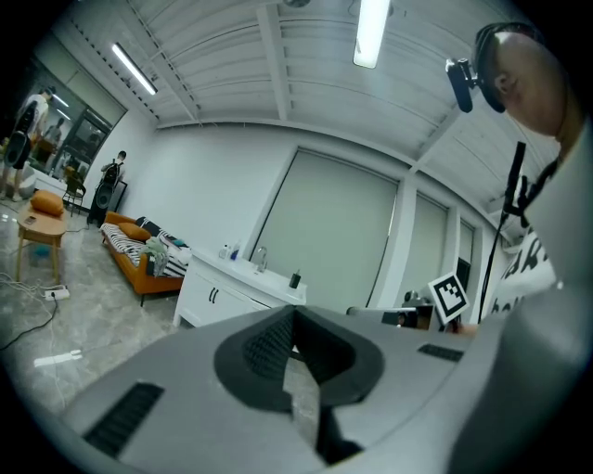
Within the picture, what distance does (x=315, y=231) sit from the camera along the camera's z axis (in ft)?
5.479

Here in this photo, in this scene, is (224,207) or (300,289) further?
(224,207)

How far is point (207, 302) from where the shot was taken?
37.49 inches

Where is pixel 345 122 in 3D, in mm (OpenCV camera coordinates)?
(639, -1481, 1456)

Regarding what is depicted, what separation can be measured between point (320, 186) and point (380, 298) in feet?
4.977

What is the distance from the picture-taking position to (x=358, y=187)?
173.0cm

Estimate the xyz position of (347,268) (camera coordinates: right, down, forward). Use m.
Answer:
(0.604, 0.374, 1.578)

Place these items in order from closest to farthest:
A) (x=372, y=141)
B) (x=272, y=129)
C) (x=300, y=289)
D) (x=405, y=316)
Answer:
1. (x=405, y=316)
2. (x=300, y=289)
3. (x=372, y=141)
4. (x=272, y=129)

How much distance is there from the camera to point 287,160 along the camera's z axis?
1732 mm

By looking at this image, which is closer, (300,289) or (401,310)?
(401,310)

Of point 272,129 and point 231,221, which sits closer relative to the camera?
point 231,221

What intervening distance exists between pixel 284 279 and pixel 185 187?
2031 millimetres

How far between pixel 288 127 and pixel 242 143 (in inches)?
29.01

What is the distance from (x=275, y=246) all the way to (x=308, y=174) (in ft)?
3.482

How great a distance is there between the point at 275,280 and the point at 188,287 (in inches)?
30.83

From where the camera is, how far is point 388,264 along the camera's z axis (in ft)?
4.616

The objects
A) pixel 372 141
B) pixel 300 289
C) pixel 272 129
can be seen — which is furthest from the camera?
pixel 272 129

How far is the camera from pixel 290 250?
1652 millimetres

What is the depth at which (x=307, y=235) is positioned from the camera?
167.0 centimetres

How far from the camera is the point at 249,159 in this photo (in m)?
1.743

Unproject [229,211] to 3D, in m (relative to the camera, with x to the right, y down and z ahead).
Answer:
(-0.817, -0.307, 1.598)

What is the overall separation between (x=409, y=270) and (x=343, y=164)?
1685 millimetres

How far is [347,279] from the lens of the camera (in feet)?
5.111
